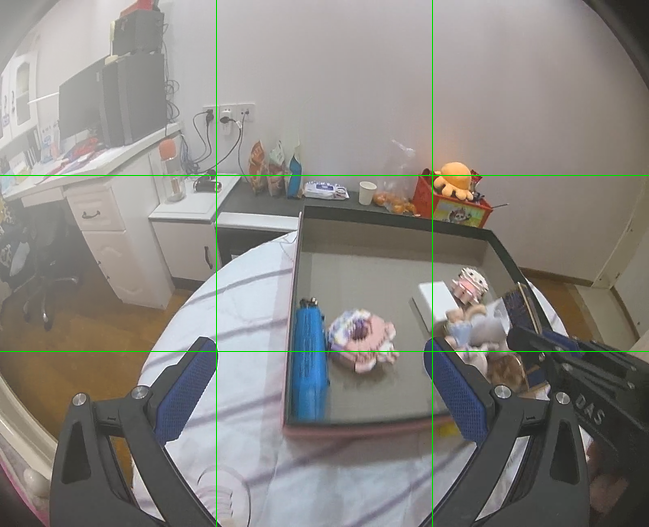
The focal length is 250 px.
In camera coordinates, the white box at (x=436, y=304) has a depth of 0.237 metres.
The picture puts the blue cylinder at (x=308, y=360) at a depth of 0.182 metres.
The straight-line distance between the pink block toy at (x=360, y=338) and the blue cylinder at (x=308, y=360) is 0.050 metres.
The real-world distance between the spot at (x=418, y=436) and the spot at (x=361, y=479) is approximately 0.061 metres.
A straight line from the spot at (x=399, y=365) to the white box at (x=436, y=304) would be 0.075 metres long.
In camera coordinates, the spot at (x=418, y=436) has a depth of 0.162 metres.
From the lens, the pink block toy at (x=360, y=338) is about 0.203 metres away.
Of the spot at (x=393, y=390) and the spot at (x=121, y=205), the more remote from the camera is the spot at (x=121, y=205).
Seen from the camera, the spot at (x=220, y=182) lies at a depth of 1.032 metres.
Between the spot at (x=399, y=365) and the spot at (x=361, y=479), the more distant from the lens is the spot at (x=399, y=365).
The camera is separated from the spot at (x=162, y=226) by 0.860 metres.
